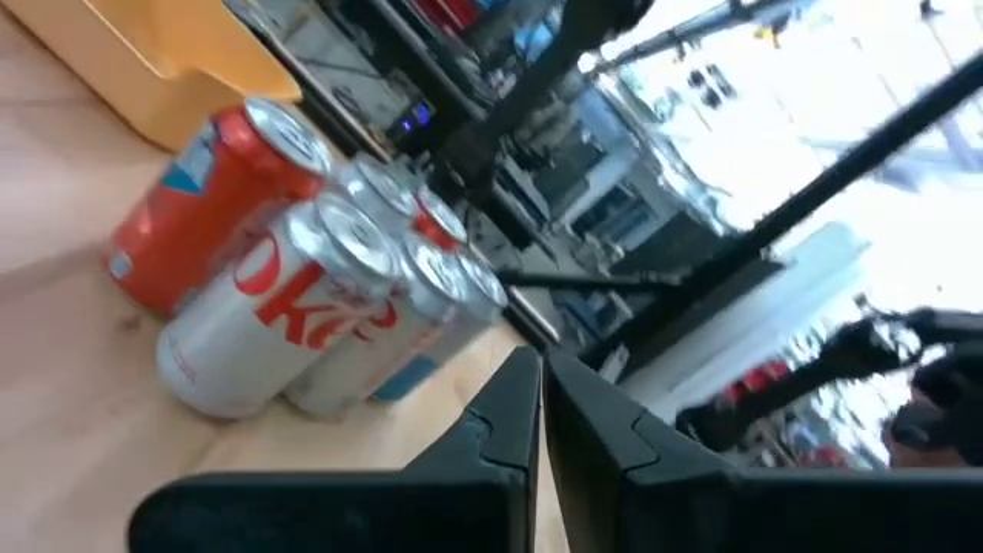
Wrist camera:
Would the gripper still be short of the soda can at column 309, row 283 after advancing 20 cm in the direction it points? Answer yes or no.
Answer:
No
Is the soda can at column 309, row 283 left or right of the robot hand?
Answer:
That's left.
